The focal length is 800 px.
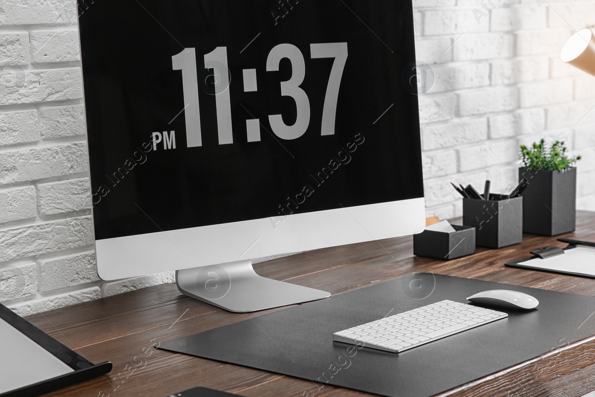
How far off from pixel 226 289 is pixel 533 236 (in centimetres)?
78

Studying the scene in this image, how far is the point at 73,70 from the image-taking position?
141 cm

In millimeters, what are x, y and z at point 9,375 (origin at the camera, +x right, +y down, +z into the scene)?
(-338, 208, 958)

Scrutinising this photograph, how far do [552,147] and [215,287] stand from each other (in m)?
0.89

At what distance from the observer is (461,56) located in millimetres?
2019

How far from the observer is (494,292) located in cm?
123

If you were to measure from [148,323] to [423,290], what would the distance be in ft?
1.49

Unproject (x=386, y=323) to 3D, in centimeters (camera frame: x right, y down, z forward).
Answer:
(13, 18, 114)

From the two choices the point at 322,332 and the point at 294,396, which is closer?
the point at 294,396

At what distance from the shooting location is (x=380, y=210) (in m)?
1.45

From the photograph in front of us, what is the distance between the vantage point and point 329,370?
3.22ft

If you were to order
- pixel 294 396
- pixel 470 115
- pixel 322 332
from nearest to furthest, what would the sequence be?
1. pixel 294 396
2. pixel 322 332
3. pixel 470 115

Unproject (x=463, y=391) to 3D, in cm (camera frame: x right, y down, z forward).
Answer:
(19, 22, 91)

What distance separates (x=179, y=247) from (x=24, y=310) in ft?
1.07

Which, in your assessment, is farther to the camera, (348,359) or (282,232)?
(282,232)

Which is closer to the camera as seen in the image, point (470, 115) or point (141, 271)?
point (141, 271)

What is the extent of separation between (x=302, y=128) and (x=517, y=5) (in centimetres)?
103

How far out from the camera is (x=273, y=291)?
136cm

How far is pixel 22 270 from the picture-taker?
1.38 meters

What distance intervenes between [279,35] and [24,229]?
0.54m

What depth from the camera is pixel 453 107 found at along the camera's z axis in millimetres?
2016

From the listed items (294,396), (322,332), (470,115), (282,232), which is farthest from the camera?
(470,115)

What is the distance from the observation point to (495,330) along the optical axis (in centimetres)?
111
